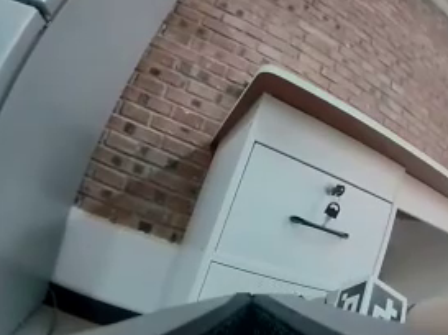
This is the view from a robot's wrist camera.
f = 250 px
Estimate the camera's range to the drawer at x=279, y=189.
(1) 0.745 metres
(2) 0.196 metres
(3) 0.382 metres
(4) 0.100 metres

3

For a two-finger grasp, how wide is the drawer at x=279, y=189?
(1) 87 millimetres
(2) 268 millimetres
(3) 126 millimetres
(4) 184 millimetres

4

